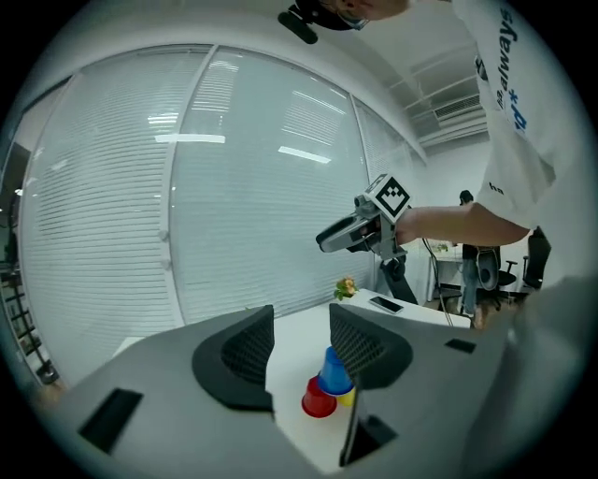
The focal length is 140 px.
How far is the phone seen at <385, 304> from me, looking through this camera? The depth is 567mm.
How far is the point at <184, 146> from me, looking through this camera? The depth is 385mm.
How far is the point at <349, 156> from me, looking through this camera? The depth is 793mm.
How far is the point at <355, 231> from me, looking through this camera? The depth is 256mm.
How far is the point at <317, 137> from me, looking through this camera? The depth is 673mm.
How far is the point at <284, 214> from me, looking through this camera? The depth is 580mm.
